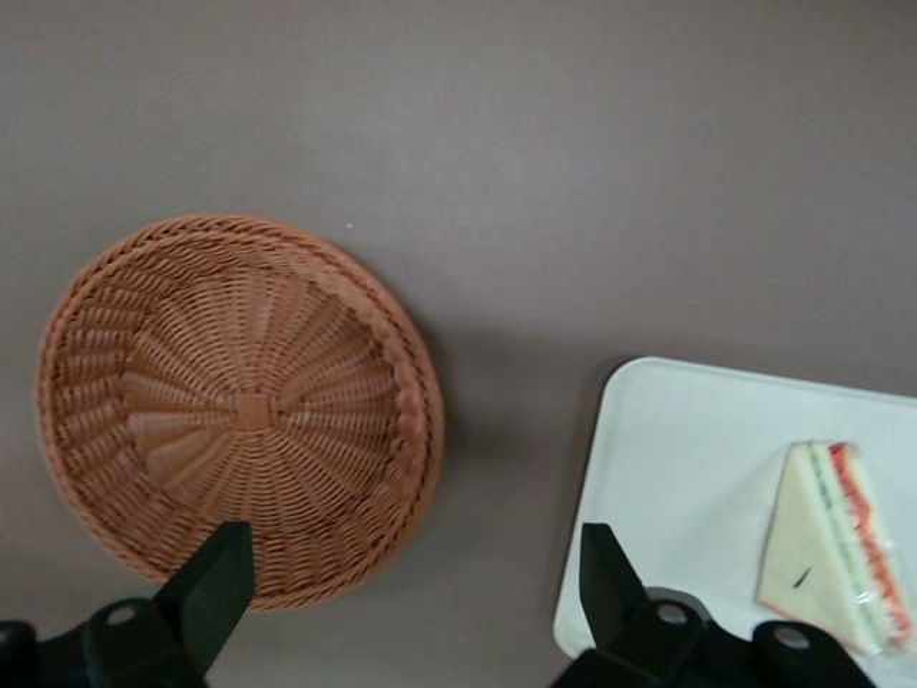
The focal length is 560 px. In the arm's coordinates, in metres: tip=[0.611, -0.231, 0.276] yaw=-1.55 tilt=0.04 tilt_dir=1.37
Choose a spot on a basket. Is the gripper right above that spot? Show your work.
Basket: pixel (237, 409)
Going straight down, the gripper lands at: (458, 363)
Gap right in the image ≈ -0.172 m
Gap up in the image ≈ -0.032 m
Image right, in the arm's axes = (cos(yaw), sin(yaw)) = (cos(-1.55), sin(-1.55)) = (0.021, -1.000)
Image up, in the arm's axes = (-sin(yaw), cos(yaw)) = (1.000, 0.021)
Move = gap right · image right + gap up · image up = -0.172 · (0.021, -1.000) + (-0.032) · (1.000, 0.021) = (-0.036, 0.171) m
Goal = tip + move = (0.611, -0.231) + (-0.036, 0.171) = (0.575, -0.060) m
Distance to move = √((-0.036)² + 0.171²) = 0.175 m
Lined up (within 0.02 m)? 0.175 ≥ 0.02, so no
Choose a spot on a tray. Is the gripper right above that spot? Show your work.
Tray: pixel (674, 473)
Going straight down, the gripper lands at: (458, 363)
Gap right in the image ≈ 0.171 m
Gap up in the image ≈ -0.090 m
Image right, in the arm's axes = (cos(yaw), sin(yaw)) = (cos(-1.55), sin(-1.55)) = (0.021, -1.000)
Image up, in the arm's axes = (-sin(yaw), cos(yaw)) = (1.000, 0.021)
Move = gap right · image right + gap up · image up = 0.171 · (0.021, -1.000) + (-0.090) · (1.000, 0.021) = (-0.086, -0.173) m
Goal = tip + move = (0.611, -0.231) + (-0.086, -0.173) = (0.525, -0.404) m
Distance to move = √((-0.086)² + (-0.173)²) = 0.193 m
Lined up (within 0.02 m)? 0.193 ≥ 0.02, so no
